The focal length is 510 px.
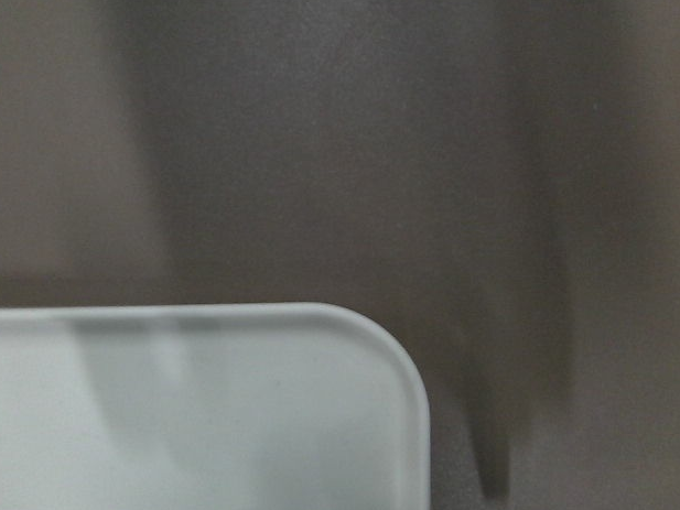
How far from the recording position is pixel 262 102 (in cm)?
15.0

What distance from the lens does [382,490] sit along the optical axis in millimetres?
159

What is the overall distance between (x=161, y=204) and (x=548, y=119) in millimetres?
117

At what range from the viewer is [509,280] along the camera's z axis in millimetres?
155

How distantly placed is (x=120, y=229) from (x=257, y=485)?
0.295 feet

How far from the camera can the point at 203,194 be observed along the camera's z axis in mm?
153

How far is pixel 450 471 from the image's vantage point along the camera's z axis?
0.162m

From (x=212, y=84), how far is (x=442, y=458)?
13.5cm

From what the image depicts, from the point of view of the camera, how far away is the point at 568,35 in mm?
147

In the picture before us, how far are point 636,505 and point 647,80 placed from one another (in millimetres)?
132

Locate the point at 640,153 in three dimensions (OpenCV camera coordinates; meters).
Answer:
(0.088, -0.030, 0.150)

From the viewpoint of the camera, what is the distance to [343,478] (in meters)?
0.160

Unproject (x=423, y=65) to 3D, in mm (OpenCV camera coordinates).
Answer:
(24, -55, 148)

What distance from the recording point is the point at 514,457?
161mm

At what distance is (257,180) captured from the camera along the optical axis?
0.501ft

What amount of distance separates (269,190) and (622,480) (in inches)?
5.68

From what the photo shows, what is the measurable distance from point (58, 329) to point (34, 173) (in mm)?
49

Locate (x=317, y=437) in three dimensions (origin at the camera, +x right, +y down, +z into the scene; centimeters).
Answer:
(-0.7, 5.7, 15.9)
